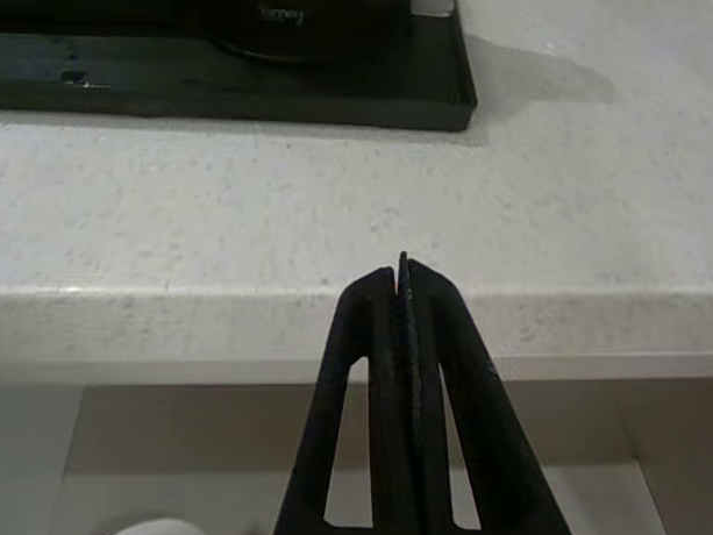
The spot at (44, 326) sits 29.9 cm from the camera.
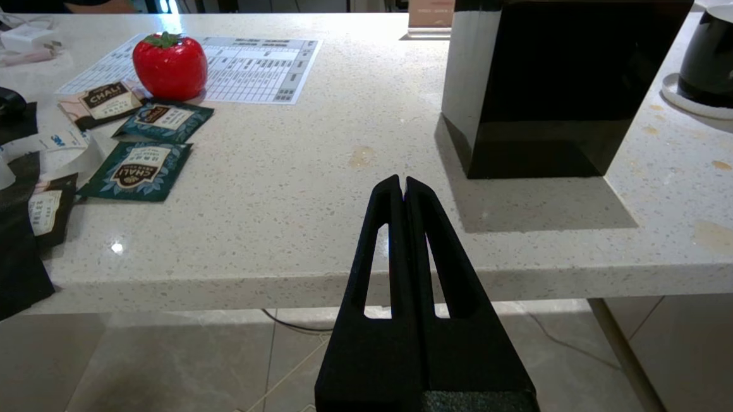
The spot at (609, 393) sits 111.6 cm from the camera.
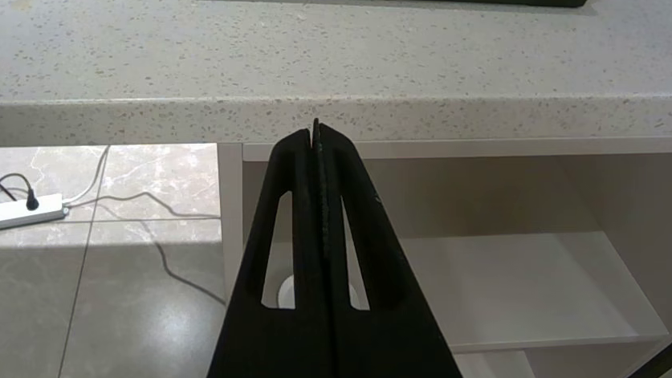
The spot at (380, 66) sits 38.1 cm from the camera.
